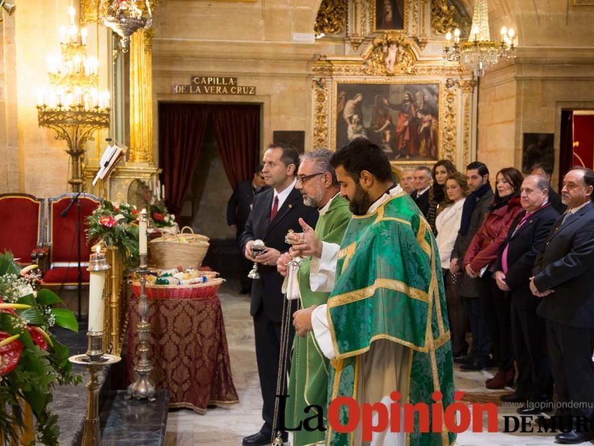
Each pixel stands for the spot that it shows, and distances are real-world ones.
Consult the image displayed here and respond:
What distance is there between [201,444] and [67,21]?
178 inches

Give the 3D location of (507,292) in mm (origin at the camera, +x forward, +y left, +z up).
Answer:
(5958, -1633, -539)

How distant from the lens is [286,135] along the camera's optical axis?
453 inches

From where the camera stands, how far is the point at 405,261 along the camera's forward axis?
286cm

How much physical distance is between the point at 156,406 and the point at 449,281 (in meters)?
3.30

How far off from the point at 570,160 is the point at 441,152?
6.77ft

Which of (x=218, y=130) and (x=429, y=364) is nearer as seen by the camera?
(x=429, y=364)

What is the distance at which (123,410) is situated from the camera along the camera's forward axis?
468cm

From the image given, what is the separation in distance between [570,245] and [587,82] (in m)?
7.94

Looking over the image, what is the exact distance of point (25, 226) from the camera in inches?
282

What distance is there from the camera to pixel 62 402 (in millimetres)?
4113

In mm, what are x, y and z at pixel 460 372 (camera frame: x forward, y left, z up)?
(6559, -1393, -1273)

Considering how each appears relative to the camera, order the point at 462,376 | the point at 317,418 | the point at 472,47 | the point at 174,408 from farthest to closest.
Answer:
the point at 472,47
the point at 462,376
the point at 174,408
the point at 317,418

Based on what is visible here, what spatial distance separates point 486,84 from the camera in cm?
1261

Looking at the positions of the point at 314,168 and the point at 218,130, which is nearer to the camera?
the point at 314,168

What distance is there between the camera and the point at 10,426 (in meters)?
1.96

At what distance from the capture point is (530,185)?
5329 mm

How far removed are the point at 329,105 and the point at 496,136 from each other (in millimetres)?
2719

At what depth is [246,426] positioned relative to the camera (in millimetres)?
5140

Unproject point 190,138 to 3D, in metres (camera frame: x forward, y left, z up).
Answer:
(11.76, 1.64, 1.29)

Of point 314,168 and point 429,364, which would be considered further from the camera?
point 314,168

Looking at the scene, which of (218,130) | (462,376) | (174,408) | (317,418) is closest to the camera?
(317,418)

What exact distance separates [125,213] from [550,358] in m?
3.08
